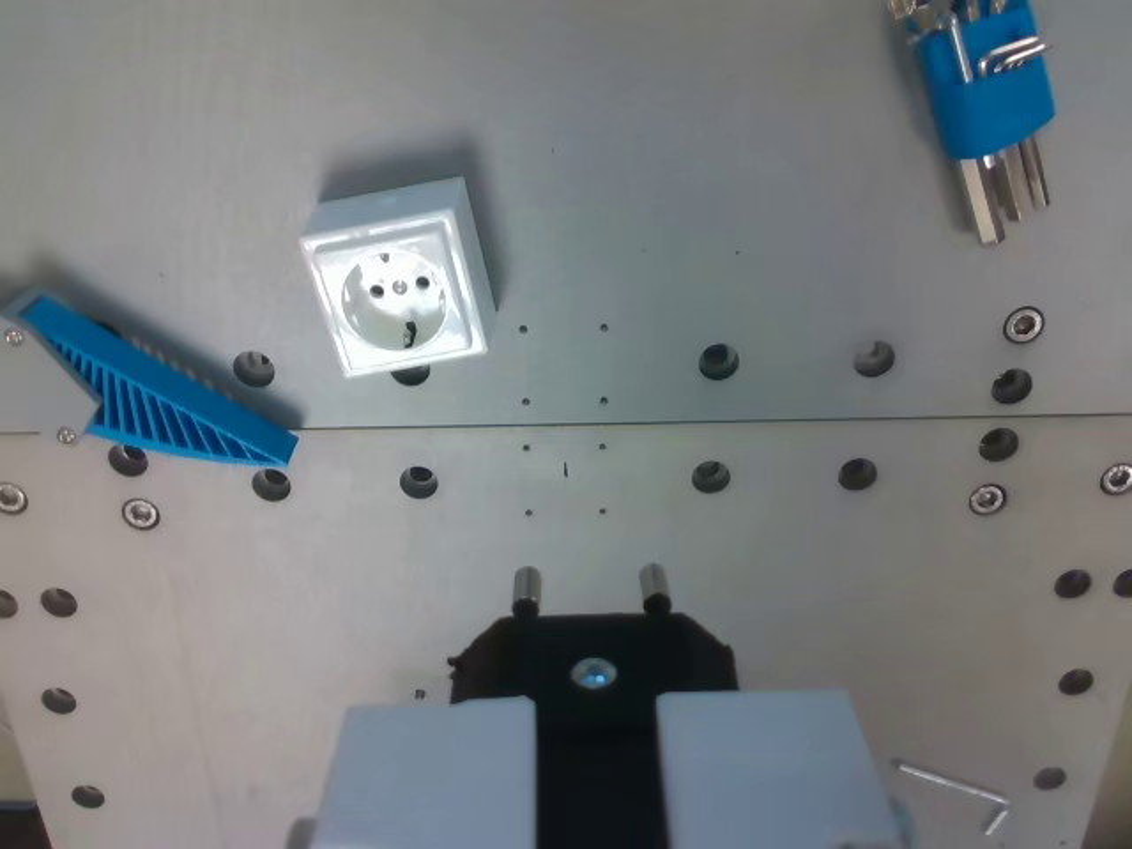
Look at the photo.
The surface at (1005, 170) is 1.6 centimetres above the table.
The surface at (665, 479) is 0.0 centimetres above the table.
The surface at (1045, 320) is 0.0 centimetres above the table.
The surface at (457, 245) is 4.9 centimetres above the table.
